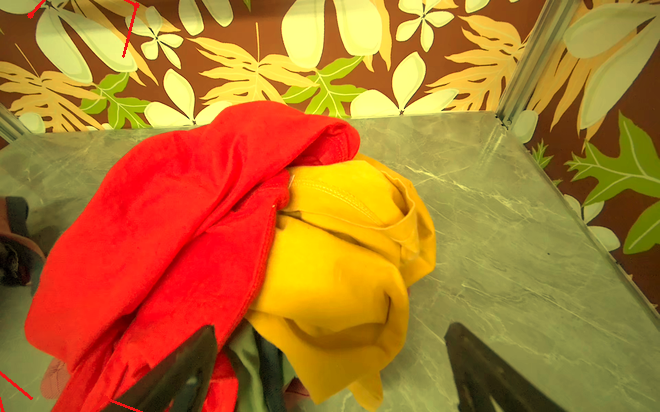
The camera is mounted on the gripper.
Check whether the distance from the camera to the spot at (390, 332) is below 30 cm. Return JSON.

{"value": true}

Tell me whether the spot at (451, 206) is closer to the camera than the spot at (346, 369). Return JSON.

{"value": false}

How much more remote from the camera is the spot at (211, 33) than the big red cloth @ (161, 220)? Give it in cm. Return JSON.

{"value_cm": 28.0}

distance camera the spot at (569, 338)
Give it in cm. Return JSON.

{"value_cm": 22.7}

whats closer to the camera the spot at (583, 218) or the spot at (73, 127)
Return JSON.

{"value": "spot at (583, 218)"}

